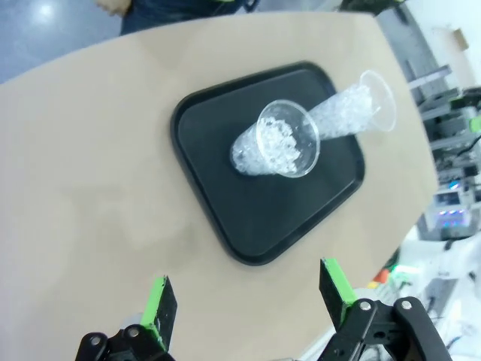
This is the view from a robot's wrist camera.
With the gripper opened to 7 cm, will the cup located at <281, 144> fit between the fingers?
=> no
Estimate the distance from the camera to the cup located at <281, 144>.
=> The camera is 34.0 cm from the cup located at <281, 144>.
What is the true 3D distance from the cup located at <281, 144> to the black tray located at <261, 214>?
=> Around 12.6 cm, point to point.
